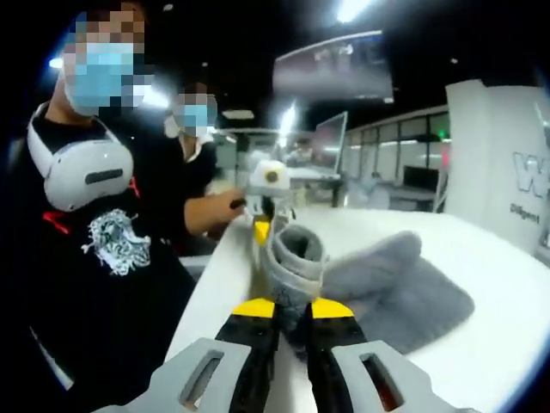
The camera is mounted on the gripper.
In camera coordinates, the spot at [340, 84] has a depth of 22.1 inches.
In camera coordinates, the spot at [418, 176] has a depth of 113.1 inches.
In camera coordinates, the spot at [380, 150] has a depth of 166.6 inches.
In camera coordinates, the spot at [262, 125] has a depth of 172.1 inches.
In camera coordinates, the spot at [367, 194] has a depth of 94.1 inches.
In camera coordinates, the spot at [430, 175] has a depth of 99.0 inches.
